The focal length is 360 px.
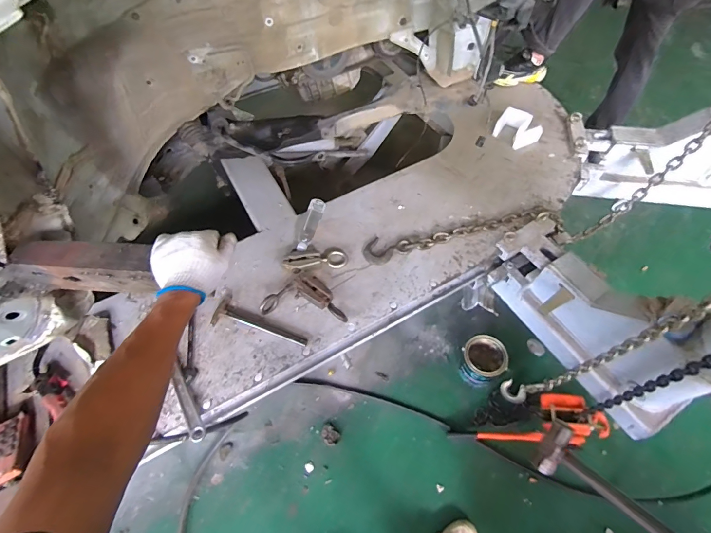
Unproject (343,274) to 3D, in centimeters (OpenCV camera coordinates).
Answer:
(-3.9, 2.6, 120.0)

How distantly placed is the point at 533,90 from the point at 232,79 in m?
1.478

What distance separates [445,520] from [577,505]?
1.522ft

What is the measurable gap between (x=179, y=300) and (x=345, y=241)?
0.784m

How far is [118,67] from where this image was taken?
0.710 meters

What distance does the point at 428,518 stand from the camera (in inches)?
51.16

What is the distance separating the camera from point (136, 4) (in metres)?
0.638

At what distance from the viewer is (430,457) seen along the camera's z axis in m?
1.378

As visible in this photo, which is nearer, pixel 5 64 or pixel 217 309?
pixel 5 64

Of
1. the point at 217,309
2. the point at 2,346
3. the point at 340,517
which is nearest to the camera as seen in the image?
the point at 2,346

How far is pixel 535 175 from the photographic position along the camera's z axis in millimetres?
1374

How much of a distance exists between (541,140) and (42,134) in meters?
1.626

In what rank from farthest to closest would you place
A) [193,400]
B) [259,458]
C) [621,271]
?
[621,271]
[259,458]
[193,400]

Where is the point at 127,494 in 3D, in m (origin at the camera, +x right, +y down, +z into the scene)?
(-0.839, 0.841, 1.343)

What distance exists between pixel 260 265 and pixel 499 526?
4.023 feet

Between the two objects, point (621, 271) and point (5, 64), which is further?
point (621, 271)

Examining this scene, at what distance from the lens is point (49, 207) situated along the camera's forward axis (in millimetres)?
612

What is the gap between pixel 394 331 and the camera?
5.484 ft

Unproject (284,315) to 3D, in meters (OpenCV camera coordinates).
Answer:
(-0.218, 0.151, 1.122)

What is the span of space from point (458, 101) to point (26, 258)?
3.361 ft

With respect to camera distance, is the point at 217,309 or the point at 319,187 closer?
the point at 217,309

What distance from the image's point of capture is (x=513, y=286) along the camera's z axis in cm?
127.8

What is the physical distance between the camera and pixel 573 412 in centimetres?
124.5
